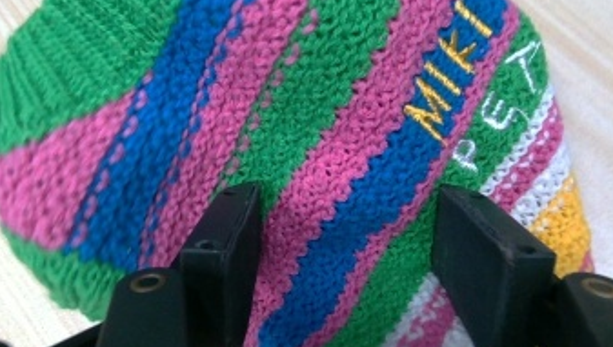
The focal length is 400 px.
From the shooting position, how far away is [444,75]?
9.5 cm

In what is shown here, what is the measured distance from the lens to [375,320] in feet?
0.300

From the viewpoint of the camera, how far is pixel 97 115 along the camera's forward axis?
0.308 ft

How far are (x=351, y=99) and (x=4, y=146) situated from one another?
0.083 metres

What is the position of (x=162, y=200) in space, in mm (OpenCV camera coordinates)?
(-34, 7, 94)

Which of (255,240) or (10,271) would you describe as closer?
(255,240)

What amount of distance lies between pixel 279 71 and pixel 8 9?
0.139 meters

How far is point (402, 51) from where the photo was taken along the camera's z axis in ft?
0.308

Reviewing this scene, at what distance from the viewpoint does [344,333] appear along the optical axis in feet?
0.301

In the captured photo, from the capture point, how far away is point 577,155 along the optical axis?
122 millimetres

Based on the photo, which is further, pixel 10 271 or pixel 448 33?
pixel 10 271

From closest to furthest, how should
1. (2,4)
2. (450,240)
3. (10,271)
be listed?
(450,240) < (10,271) < (2,4)

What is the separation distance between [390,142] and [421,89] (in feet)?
0.048

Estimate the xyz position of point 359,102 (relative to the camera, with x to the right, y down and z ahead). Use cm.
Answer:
(1.2, -1.7, 9.3)

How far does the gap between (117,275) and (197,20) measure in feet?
0.205

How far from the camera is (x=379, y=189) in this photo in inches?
3.63

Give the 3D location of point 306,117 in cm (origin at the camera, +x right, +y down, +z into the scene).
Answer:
(0.0, -1.3, 9.5)

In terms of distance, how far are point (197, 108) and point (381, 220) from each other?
5.1 centimetres

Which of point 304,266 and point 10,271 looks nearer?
point 304,266

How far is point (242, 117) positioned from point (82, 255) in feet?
0.159

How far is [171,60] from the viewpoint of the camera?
0.096 meters

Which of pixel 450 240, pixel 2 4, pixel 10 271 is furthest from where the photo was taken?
pixel 2 4

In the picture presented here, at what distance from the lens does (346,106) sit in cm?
9.4
